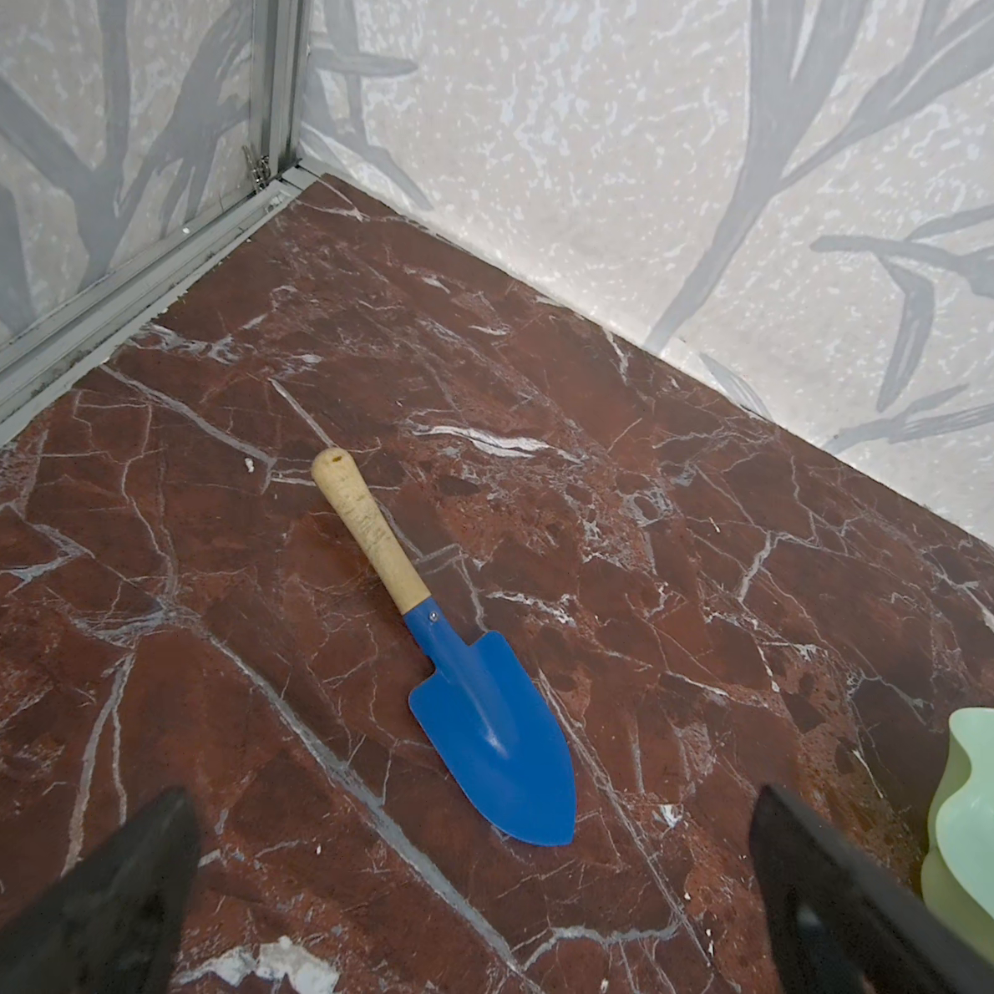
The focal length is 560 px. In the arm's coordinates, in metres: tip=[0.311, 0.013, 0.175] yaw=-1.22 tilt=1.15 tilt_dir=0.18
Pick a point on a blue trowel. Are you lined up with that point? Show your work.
Blue trowel: at (484, 715)
Going straight down, the gripper lands at: (315, 906)
Error right in the picture: about 0.068 m
Error up in the picture: about 0.072 m
Picture right, in the arm's axes = (cos(yaw), sin(yaw)) = (cos(-1.22), sin(-1.22)) = (0.344, -0.939)
Picture up, in the arm's axes = (-sin(yaw), cos(yaw)) = (0.939, 0.344)
Move = error right * picture right + error up * picture up = 0.068 * (0.344, -0.939) + 0.072 * (0.939, 0.344) = (0.091, -0.039) m
New position = tip + move = (0.311, 0.013) + (0.091, -0.039) = (0.402, -0.026) m
Distance to move = sqrt(0.091^2 + (-0.039)^2) = 0.099 m
Lined up (within 0.02 m)? 0.099 >= 0.02, so no
